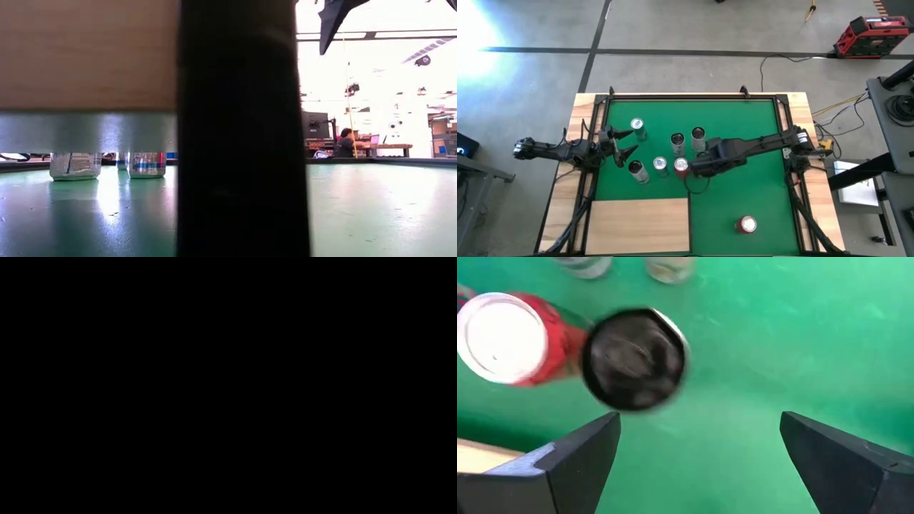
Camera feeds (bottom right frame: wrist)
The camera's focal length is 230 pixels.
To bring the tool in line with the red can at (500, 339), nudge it left.
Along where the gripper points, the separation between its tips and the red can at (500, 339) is 4.9 cm.
